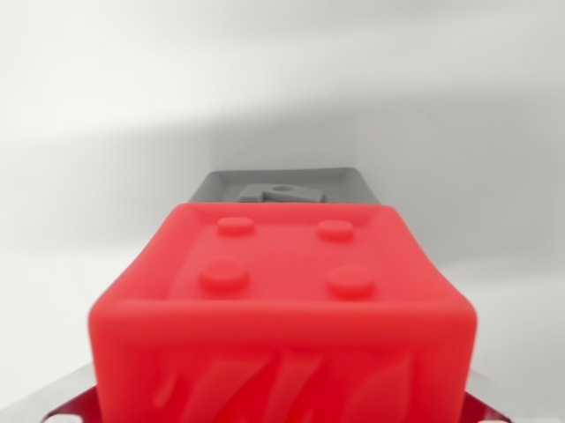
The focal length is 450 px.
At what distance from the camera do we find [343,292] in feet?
0.22

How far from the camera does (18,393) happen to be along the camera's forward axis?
0.20 meters

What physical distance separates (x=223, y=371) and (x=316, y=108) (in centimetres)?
11.0

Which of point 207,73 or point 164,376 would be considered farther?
point 207,73

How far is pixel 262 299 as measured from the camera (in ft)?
0.22

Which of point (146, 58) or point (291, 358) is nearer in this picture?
point (291, 358)

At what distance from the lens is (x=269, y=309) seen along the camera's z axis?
0.212 ft

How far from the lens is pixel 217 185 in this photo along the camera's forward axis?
15.2 cm

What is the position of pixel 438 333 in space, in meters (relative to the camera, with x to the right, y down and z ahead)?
(0.022, 0.018, 0.066)

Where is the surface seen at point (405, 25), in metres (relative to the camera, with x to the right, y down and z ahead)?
(0.038, -0.062, 0.148)

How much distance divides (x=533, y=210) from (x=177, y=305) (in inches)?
5.79

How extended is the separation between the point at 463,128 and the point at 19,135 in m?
0.16

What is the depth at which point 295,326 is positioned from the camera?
0.212ft

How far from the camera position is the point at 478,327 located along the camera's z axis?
180 millimetres

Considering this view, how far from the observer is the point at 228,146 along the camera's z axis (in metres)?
0.16

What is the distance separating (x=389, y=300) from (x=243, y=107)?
0.352ft

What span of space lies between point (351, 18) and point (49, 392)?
0.13 m

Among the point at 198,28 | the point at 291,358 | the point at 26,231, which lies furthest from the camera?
the point at 26,231

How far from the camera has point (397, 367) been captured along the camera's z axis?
0.07m

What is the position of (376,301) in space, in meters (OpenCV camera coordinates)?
(0.013, 0.013, 0.067)

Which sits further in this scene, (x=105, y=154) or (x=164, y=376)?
(x=105, y=154)

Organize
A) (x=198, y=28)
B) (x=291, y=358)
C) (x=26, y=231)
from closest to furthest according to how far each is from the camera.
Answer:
1. (x=291, y=358)
2. (x=198, y=28)
3. (x=26, y=231)

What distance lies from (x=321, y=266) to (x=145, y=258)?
0.099ft
